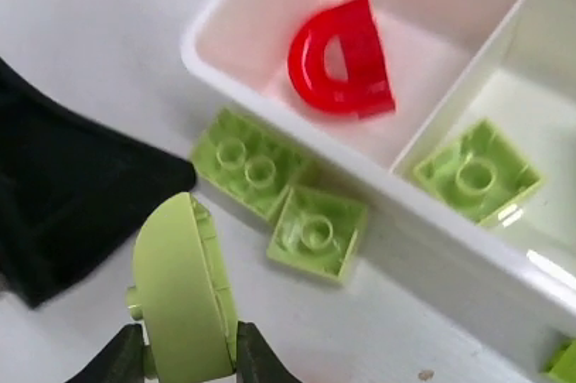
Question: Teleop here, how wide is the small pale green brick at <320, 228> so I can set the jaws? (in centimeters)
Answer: About 3.4 cm

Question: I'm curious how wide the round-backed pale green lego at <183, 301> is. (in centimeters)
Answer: About 2.6 cm

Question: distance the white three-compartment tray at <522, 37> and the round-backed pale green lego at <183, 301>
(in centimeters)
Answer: About 17.3 cm

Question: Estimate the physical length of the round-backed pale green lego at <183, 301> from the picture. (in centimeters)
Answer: About 4.3 cm

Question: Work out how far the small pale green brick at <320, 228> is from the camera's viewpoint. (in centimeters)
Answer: About 22.7 cm

